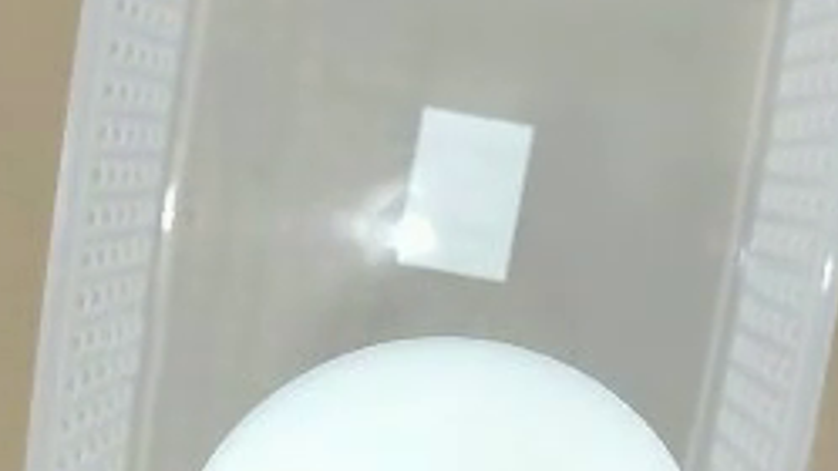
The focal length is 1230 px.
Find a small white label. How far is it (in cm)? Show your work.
Location: (456, 220)
Opposite edges: (448, 269), (476, 117)
Apparent size = sqrt((476 - 448)**2 + (269 - 117)**2) = 155 px
Physical size ~ 4.9 cm
Depth = focal length * physical size / apparent size = 1230 * 4.9 / 155 = 38.9 cm
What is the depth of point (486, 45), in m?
0.38
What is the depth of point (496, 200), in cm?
38.7
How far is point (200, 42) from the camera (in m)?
0.38
